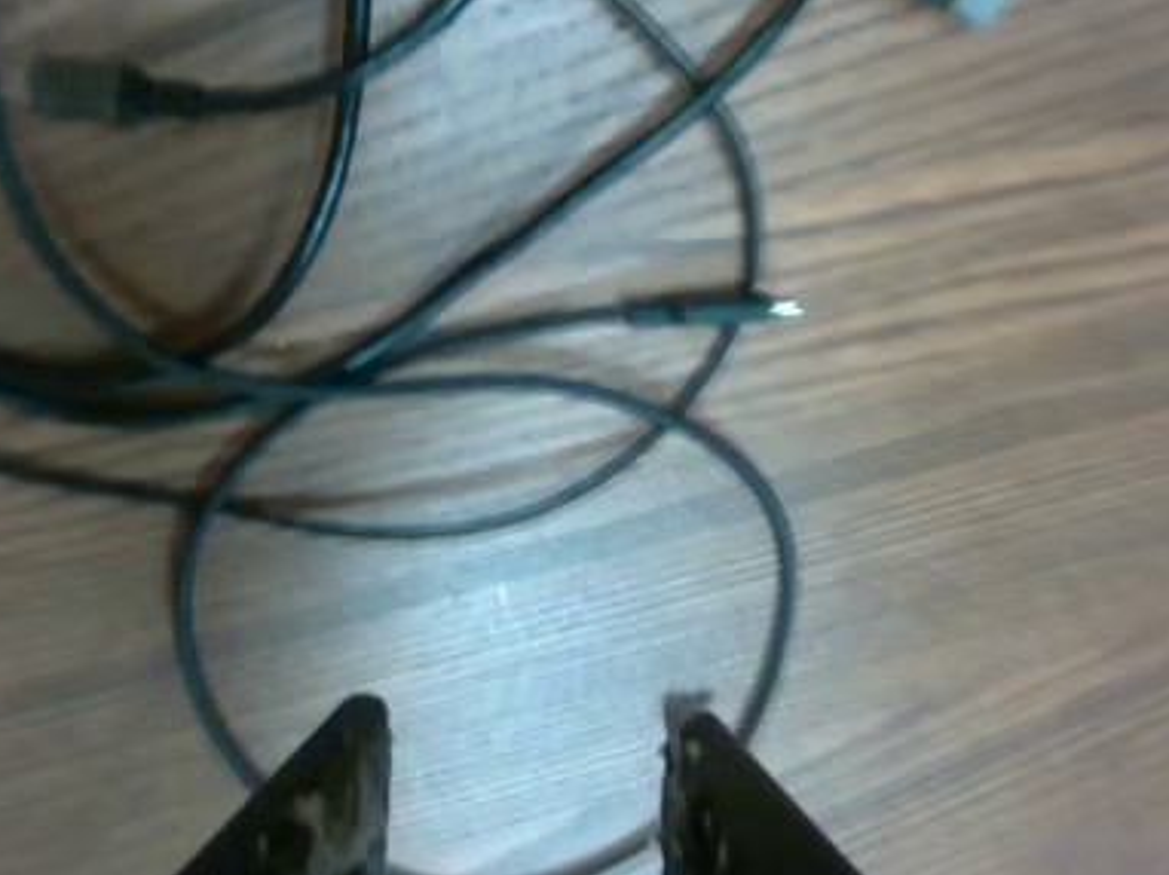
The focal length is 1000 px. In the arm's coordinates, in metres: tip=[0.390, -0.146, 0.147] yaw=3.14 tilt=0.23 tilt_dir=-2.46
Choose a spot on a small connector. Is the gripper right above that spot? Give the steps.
Small connector: at (87, 90)
Spot straight below the gripper: (422, 349)
Offset right in the picture: about -0.068 m
Offset up in the picture: about 0.059 m
Picture right, in the arm's axes = (cos(yaw), sin(yaw)) = (cos(3.14), sin(3.14)) = (-1.000, 0.002)
Picture up, in the arm's axes = (-sin(yaw), cos(yaw)) = (-0.002, -1.000)
Move = offset right * picture right + offset up * picture up = -0.068 * (-1.000, 0.002) + 0.059 * (-0.002, -1.000) = (0.068, -0.059) m
New position = tip + move = (0.390, -0.146) + (0.068, -0.059) = (0.458, -0.205) m
Length of the move = sqrt(0.068^2 + (-0.059)^2) = 0.090 m
Lined up (within 0.02 m)? 0.090 >= 0.02, so no
